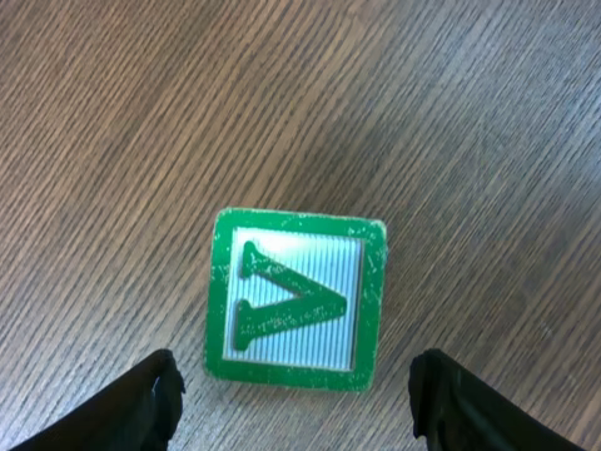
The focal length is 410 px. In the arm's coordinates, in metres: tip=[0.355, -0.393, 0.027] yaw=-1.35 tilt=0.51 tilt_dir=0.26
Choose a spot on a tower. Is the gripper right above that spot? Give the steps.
Tower: at (294, 301)
Spot straight below the gripper: (301, 338)
Gap right in the picture: about 0.000 m
Gap up in the picture: about 0.019 m
Picture right, in the arm's axes = (cos(yaw), sin(yaw)) = (cos(-1.35), sin(-1.35)) = (0.219, -0.976)
Picture up, in the arm's axes = (-sin(yaw), cos(yaw)) = (0.976, 0.219)
Move = gap right * picture right + gap up * picture up = 0.000 * (0.219, -0.976) + 0.019 * (0.976, 0.219) = (0.019, 0.004) m
Goal = tip + move = (0.355, -0.393) + (0.019, 0.004) = (0.374, -0.389) m
Distance to move = sqrt(0.019^2 + 0.004^2) = 0.019 m
Lined up (within 0.02 m)? 0.019 < 0.02, so yes
